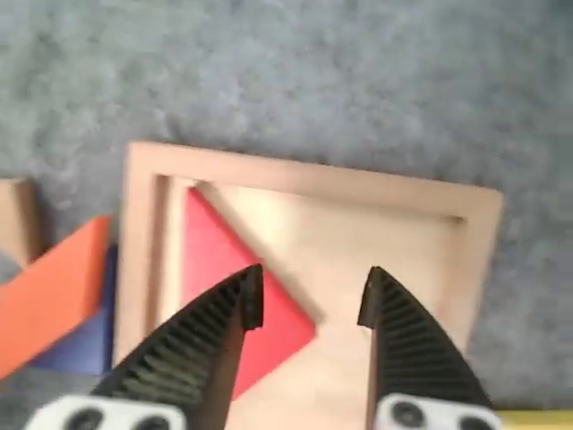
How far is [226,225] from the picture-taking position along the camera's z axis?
148mm

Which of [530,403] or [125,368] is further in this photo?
[530,403]

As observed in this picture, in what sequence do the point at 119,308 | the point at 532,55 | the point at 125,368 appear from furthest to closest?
the point at 119,308
the point at 532,55
the point at 125,368

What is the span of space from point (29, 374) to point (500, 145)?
0.670 ft

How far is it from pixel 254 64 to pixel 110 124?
0.056 metres

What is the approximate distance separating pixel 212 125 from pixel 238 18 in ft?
0.119

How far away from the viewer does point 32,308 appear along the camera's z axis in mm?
145

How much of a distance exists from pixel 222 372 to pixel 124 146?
3.65 inches

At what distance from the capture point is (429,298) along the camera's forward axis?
0.485 ft

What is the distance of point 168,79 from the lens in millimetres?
141

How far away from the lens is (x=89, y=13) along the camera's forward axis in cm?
13.9

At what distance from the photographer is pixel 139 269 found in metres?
0.148

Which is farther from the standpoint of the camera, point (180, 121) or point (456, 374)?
point (180, 121)

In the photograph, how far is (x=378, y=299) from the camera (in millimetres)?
108

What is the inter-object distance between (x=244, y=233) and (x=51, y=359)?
0.092 metres

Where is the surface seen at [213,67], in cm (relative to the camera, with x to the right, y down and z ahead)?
(-2.4, -4.9, 13.9)

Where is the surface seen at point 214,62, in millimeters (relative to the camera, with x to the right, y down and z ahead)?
(-23, -50, 139)

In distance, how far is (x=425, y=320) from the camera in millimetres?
100

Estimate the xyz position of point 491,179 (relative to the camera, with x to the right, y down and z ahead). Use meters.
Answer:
(0.072, -0.010, 0.141)

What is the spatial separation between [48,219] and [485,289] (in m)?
0.167

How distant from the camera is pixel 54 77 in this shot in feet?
0.475

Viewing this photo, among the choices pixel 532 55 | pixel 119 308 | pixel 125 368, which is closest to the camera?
pixel 125 368

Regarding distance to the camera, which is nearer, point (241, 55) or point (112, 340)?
point (241, 55)
